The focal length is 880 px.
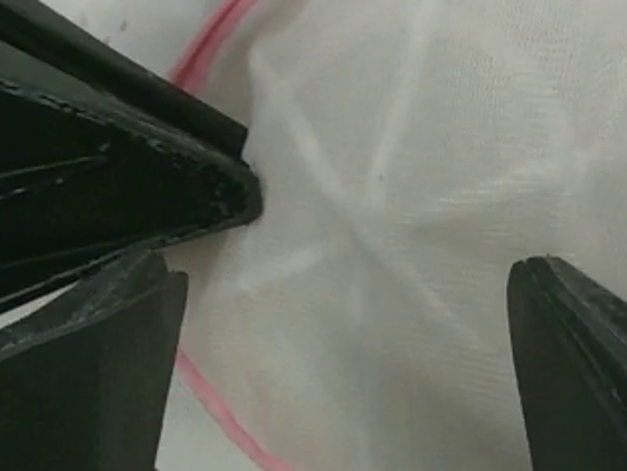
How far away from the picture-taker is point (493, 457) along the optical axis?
0.574 feet

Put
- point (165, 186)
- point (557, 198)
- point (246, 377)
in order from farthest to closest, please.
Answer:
point (246, 377) > point (165, 186) > point (557, 198)

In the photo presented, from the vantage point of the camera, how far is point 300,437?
20.6cm

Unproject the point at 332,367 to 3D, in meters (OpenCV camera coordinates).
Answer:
(0.004, 0.028, 0.193)

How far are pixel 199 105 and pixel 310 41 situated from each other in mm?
32

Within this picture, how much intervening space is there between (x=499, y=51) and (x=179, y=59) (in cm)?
10.6

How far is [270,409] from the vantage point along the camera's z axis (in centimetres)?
21.0

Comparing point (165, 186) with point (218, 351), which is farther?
point (218, 351)

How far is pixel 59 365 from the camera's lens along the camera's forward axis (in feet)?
0.321

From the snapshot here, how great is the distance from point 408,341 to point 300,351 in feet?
0.096

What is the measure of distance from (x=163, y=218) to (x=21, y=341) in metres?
0.094

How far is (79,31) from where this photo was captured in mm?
199

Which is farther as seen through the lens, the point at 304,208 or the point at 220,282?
the point at 220,282

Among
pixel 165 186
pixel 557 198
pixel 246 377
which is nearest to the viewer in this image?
pixel 557 198

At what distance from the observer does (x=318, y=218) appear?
190 mm

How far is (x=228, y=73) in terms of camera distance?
0.703 feet

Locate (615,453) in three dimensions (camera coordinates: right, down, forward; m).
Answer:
(0.032, 0.023, 0.094)

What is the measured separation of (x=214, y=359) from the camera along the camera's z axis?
0.221 meters

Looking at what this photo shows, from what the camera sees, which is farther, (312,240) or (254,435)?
(254,435)

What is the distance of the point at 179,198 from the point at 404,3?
0.064m

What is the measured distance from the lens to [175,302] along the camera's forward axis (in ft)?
0.510

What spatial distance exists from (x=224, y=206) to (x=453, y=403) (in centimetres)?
6.5

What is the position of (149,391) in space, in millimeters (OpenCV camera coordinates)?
(-25, 24, 137)
